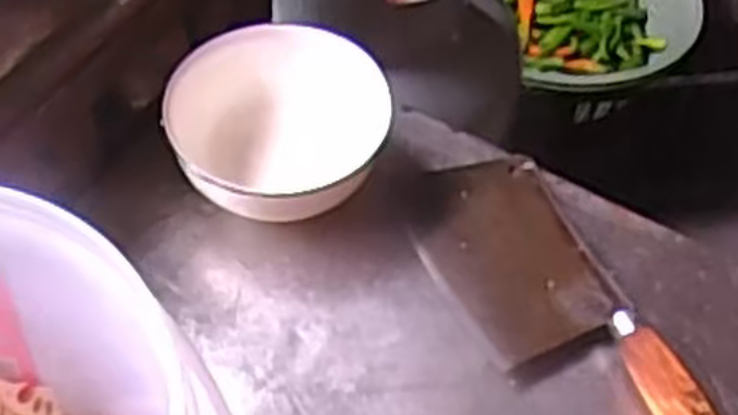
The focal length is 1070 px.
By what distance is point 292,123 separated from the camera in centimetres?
71.7

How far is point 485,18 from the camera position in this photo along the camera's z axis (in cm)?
102.6

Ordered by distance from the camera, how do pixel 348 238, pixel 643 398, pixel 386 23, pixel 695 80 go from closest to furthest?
pixel 643 398
pixel 348 238
pixel 386 23
pixel 695 80

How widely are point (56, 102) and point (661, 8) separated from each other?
98.2cm

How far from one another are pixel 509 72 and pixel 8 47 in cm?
52.7

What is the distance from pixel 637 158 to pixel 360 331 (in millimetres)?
813

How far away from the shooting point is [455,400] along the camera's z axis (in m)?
0.65

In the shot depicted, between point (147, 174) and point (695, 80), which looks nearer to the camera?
point (147, 174)

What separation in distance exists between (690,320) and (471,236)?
147 millimetres

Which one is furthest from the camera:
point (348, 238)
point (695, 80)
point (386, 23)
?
point (695, 80)

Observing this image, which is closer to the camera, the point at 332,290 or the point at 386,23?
the point at 332,290

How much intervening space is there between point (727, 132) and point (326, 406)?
959 millimetres

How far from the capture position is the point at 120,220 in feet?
2.41

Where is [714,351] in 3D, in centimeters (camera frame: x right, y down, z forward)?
(21.5, 9.0, 67.9)

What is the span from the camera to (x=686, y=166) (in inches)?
56.50

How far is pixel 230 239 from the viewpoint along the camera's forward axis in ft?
2.37

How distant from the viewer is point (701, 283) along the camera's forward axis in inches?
28.01

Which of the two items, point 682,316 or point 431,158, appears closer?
point 682,316

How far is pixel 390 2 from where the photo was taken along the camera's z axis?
92.2cm

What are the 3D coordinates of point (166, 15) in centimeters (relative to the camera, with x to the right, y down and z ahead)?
(-14.7, -13.9, 77.2)

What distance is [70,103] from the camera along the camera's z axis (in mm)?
685

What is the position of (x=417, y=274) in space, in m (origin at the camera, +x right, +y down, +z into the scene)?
(0.031, 0.044, 0.702)
